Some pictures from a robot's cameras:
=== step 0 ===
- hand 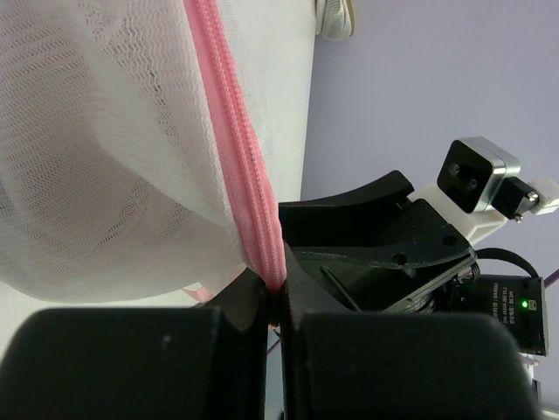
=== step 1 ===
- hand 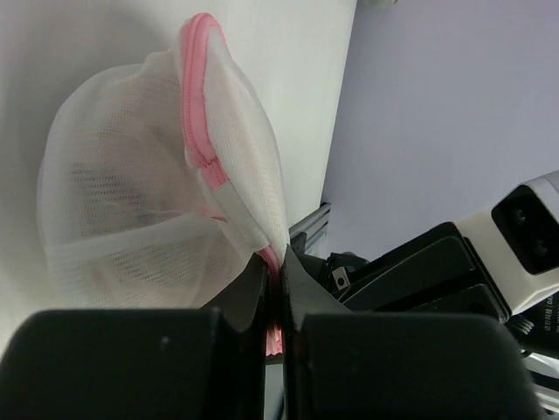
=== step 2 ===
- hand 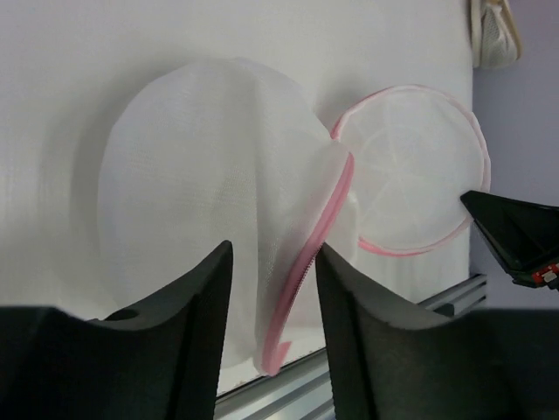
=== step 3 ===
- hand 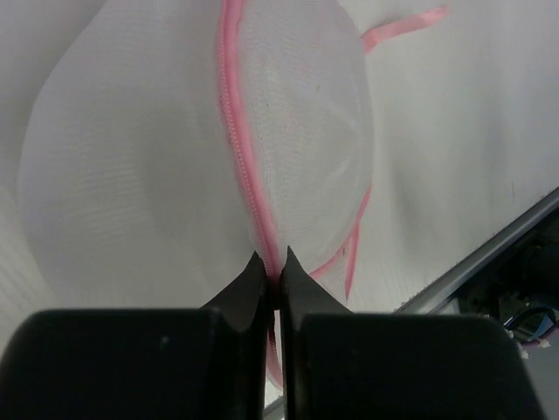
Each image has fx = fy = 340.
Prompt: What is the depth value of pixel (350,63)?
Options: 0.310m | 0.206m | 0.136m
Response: 0.206m

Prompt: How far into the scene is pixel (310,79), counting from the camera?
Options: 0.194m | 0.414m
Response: 0.194m

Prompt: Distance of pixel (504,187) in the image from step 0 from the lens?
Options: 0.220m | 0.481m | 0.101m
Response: 0.220m

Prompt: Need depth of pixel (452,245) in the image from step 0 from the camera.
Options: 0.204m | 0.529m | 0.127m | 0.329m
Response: 0.204m

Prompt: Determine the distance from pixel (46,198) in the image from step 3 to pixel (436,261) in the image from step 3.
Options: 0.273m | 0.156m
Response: 0.273m

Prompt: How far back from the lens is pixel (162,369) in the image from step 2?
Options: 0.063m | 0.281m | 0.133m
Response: 0.063m

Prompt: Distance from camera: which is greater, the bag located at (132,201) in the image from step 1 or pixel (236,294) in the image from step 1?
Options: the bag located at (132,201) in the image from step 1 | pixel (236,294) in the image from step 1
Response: the bag located at (132,201) in the image from step 1

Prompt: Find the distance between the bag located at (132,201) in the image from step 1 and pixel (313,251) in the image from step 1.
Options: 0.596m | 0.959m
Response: 0.596m

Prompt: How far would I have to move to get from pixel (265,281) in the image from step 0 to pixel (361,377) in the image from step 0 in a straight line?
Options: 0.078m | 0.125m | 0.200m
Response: 0.078m

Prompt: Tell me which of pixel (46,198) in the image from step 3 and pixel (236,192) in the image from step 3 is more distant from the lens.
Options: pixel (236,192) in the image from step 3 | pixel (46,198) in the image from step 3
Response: pixel (236,192) in the image from step 3

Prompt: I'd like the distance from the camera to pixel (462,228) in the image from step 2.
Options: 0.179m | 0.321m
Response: 0.321m

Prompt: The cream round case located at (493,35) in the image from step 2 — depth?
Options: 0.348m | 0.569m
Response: 0.569m

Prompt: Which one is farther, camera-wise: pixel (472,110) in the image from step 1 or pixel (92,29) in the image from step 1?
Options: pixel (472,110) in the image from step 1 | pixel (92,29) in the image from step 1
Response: pixel (472,110) in the image from step 1

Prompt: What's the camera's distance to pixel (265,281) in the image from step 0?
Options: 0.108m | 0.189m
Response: 0.108m

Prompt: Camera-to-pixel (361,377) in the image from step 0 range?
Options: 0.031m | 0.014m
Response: 0.031m

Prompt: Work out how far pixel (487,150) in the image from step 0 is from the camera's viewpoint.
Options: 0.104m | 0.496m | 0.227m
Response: 0.227m

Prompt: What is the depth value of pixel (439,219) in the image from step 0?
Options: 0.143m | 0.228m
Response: 0.228m

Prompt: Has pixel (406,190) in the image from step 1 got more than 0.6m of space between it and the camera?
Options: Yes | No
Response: Yes

